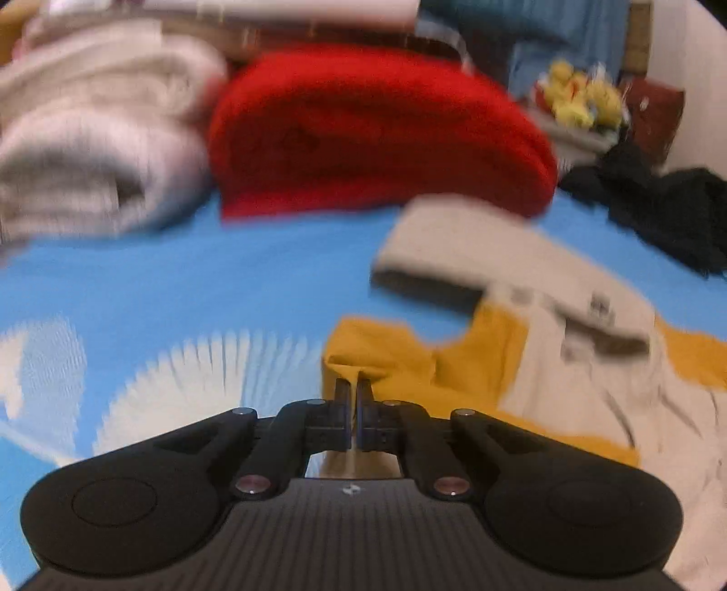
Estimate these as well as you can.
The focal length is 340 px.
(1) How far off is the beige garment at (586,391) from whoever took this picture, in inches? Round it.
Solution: 9 in
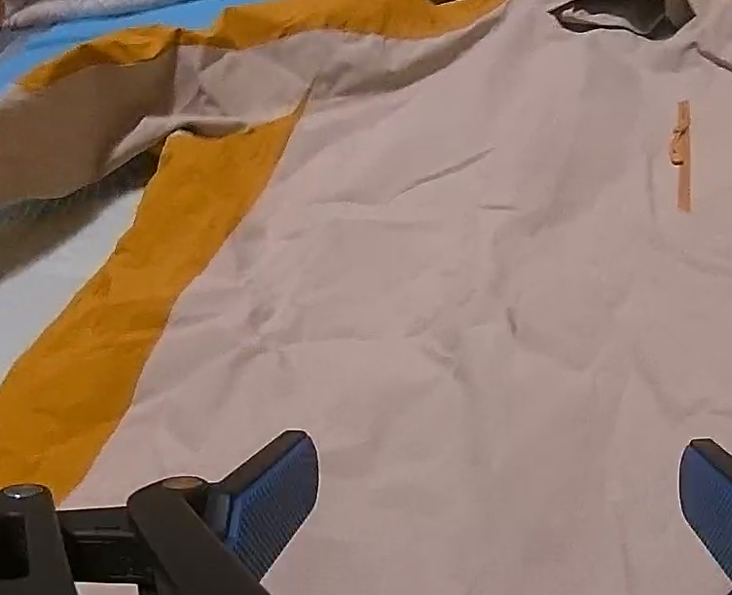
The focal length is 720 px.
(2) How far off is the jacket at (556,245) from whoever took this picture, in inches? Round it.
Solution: 15 in
